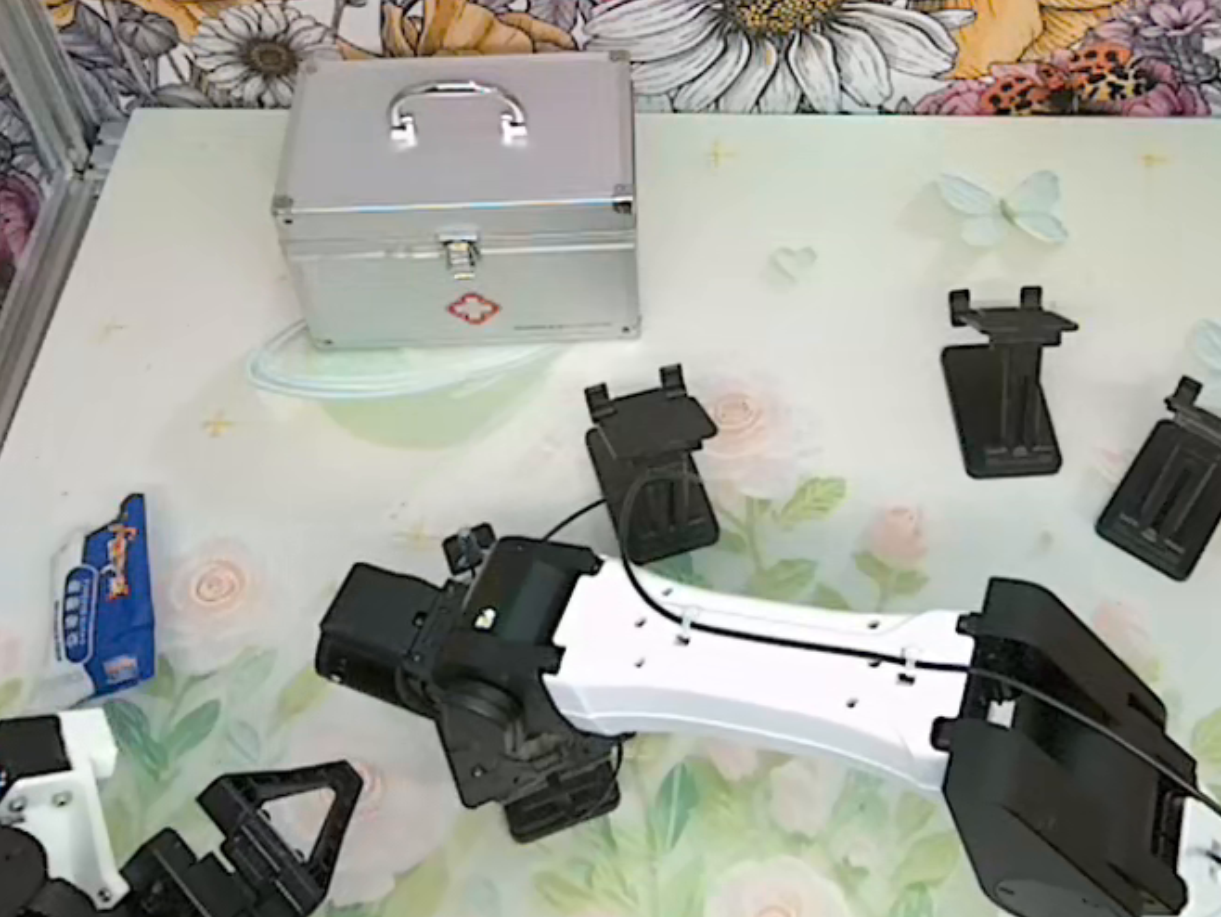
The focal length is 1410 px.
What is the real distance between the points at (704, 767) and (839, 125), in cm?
58.9
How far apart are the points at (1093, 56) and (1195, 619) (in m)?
0.508
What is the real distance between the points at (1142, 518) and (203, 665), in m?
0.637
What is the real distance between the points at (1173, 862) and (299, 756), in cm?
55.0
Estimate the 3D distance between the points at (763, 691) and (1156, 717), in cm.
16.7
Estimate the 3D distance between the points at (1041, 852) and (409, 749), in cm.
49.7
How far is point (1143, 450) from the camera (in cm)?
102.7
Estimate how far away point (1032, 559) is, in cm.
98.2
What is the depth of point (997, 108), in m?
1.284
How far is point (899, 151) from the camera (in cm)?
123.3
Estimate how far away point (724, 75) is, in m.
1.247
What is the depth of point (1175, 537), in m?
0.957
